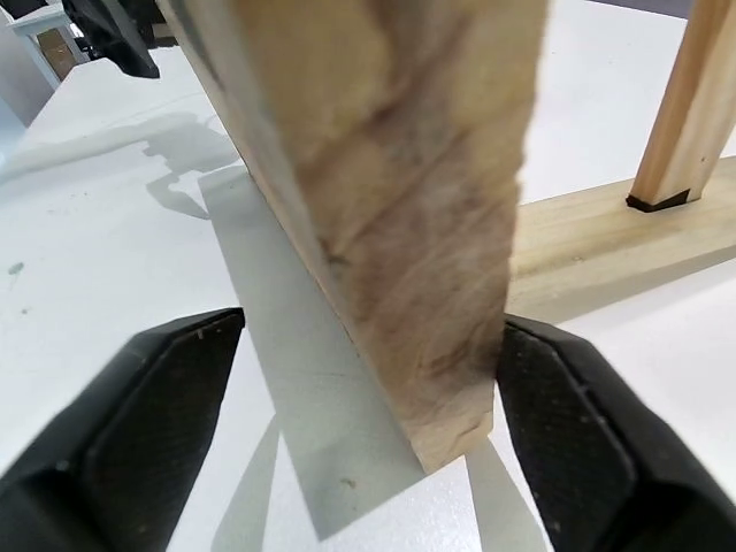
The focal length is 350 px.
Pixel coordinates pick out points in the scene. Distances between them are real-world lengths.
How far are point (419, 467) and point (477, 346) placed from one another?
53 mm

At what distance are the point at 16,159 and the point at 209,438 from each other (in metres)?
0.43

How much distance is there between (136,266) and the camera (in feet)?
0.65

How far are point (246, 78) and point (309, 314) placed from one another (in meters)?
0.12

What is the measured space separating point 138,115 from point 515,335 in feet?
1.46

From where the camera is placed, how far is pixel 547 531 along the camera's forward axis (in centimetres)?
6.9

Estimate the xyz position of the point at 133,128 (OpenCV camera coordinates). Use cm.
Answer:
(-22.8, -16.6, 34.3)

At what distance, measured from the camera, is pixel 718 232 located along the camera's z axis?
14.2 centimetres

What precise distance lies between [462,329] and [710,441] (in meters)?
0.09

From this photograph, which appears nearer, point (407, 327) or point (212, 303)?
point (407, 327)

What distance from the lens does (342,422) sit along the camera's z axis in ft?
0.40

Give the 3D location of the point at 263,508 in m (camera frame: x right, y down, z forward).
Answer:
(-0.031, 0.064, 0.105)

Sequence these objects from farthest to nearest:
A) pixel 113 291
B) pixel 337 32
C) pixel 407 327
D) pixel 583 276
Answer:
pixel 113 291 → pixel 583 276 → pixel 407 327 → pixel 337 32

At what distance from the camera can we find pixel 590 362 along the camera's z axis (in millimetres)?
64

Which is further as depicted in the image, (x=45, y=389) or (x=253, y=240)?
(x=253, y=240)

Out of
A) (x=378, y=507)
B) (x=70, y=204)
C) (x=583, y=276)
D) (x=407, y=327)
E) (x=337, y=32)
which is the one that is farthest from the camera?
(x=70, y=204)

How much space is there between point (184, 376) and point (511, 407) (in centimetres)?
7.4

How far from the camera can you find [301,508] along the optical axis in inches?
4.10

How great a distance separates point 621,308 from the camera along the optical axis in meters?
0.13

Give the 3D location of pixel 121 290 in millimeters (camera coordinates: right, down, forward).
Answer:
(-130, -3, 186)

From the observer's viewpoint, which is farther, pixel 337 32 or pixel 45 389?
pixel 45 389

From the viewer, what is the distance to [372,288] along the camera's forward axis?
57mm

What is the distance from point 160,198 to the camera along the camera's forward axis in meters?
0.25
